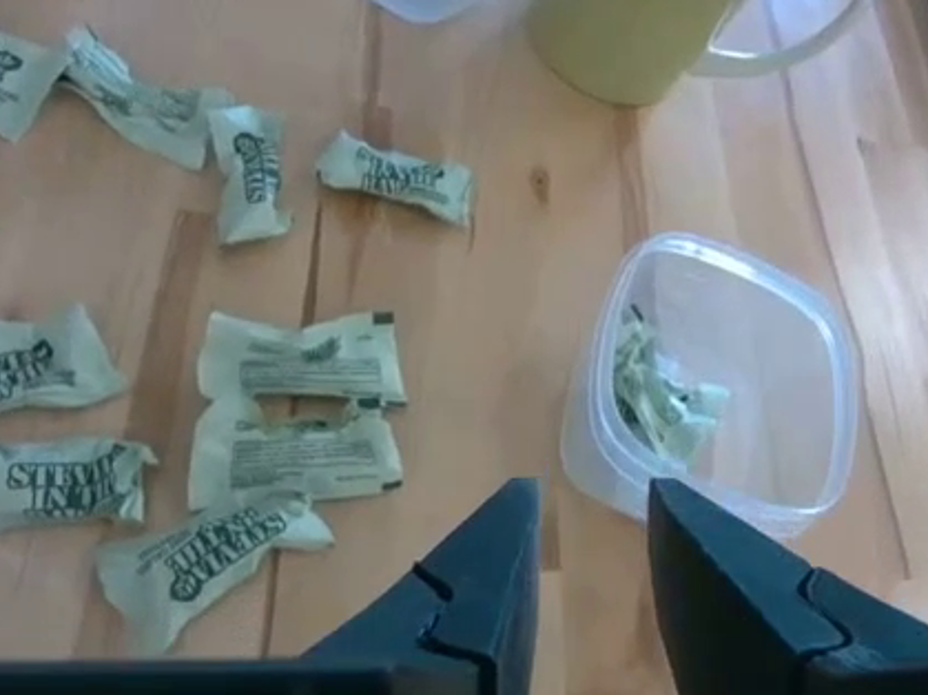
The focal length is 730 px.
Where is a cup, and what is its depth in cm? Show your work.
Position in the image: (621, 45)
Opposite edges: (539, 53), (813, 53)
Apparent span = 813 − 539 = 274 px
Actual span ≈ 11.5 cm
Distance from the camera = focal length × actual span / apparent span = 730 × 11.5 / 274 = 30.6 cm
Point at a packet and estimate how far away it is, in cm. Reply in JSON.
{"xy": [169, 572], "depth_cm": 18.4}
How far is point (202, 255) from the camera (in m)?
0.229
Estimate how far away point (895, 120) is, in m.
0.398
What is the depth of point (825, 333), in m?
0.234
